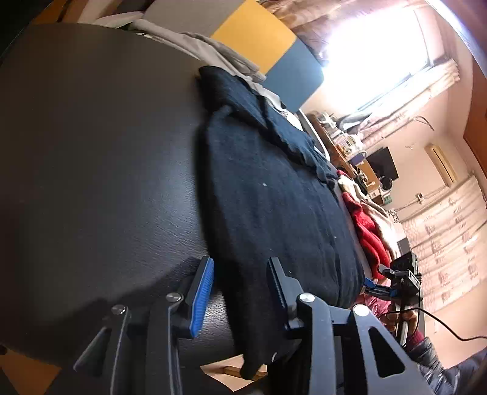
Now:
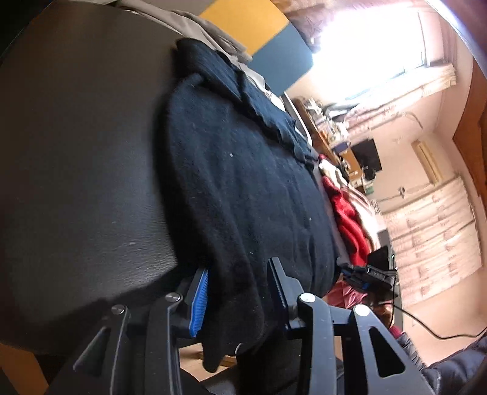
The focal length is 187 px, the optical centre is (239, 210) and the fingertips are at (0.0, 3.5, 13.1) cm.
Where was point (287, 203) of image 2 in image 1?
[314, 224]
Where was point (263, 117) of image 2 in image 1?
[287, 143]
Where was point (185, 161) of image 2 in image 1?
[226, 194]
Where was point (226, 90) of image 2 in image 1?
[253, 119]
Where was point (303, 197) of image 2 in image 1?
[328, 217]
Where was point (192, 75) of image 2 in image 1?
[222, 108]
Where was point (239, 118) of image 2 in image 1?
[266, 145]
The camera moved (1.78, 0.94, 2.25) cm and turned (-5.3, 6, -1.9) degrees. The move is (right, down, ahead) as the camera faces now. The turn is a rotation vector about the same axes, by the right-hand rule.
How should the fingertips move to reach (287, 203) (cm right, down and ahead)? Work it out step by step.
Match in image 1: (314, 224)
Lens distortion: small
Corrected for the turn = (314, 224) rotated by (5.3, -6, 1.9) degrees = (292, 209)
Parallax in y = 209 - 203 = 6 px, too small to triangulate
Depth by eye: about 25.6 cm
Right of the camera: about 6.7 cm
Down from the camera: about -1.1 cm
Offset = (right, down, depth) - fingertips = (6.7, -1.1, 25.6) - (0.0, 3.5, 13.1) = (6.7, -4.6, 12.5) cm
Would the fingertips close on that exact spot? no
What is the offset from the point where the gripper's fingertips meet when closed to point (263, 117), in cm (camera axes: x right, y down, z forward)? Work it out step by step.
Match in image 1: (287, 143)
Lens distortion: small
Corrected for the turn = (287, 143) rotated by (5.3, -6, 1.9) degrees = (270, 126)
Parallax in y = 126 - 117 = 9 px, too small to triangulate
Depth by eye: about 28.5 cm
Right of the camera: about 4.1 cm
Down from the camera: about -15.8 cm
Offset = (right, down, depth) - fingertips = (4.1, -15.8, 28.5) - (0.0, 3.5, 13.1) = (4.1, -19.3, 15.4) cm
Would the fingertips close on that exact spot? no
